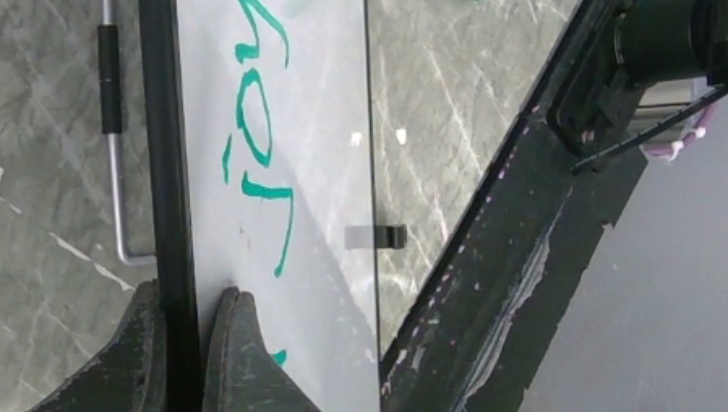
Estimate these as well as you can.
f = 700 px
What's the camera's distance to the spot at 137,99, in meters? I'd say 0.339 m.
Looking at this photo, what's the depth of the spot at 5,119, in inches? 11.9 in from the camera.
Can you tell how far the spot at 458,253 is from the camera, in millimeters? 483 mm.
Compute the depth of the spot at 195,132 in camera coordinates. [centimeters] It's 12.2 cm away.
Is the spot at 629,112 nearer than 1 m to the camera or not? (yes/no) yes
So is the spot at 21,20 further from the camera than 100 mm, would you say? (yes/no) yes
